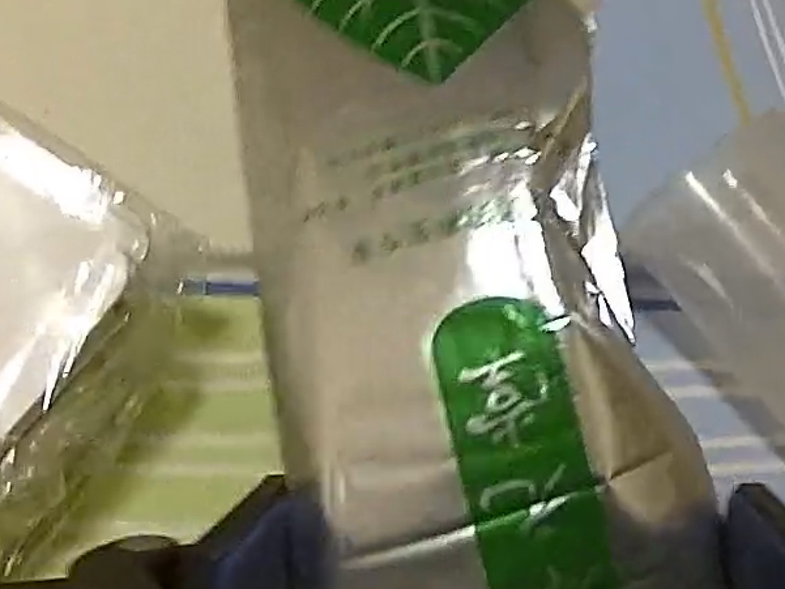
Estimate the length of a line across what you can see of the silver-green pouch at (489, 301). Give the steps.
Actual size ≈ 5.5 cm
Opposite edges: (265, 351), (622, 272)
Apparent size = √((622 − 265)² + (351 − 272)²) = 366 px
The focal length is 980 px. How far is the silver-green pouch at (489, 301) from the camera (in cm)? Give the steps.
Distance = focal length × actual size / apparent size = 980 × 5.5 / 366 = 14.7 cm
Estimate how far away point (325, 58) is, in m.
0.143
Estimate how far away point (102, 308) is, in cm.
14.5
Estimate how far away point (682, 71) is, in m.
0.257
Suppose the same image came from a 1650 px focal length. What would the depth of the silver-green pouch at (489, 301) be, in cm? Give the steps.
Distance = focal length × actual size / apparent size = 1650 × 5.5 / 366 = 24.8 cm
